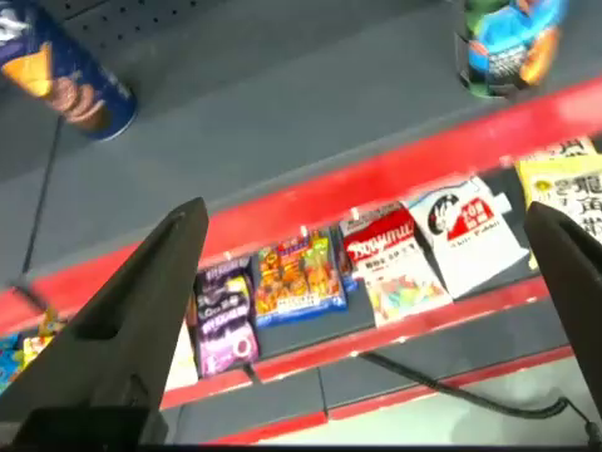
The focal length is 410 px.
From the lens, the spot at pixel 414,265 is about 65.7 cm away.
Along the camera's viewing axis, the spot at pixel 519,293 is 62.2 cm out.
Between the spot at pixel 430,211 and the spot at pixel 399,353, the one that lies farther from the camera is the spot at pixel 399,353.
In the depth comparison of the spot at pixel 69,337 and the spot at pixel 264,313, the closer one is the spot at pixel 69,337.
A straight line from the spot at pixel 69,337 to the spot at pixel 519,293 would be 67.1 cm long.
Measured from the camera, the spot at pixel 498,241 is 63.0 cm away.
